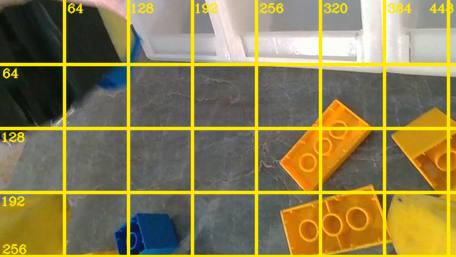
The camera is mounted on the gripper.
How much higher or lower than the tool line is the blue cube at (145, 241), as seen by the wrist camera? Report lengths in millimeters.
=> down: 149mm
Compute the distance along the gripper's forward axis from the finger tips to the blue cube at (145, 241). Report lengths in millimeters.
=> 106mm
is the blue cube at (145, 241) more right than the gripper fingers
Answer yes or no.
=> no
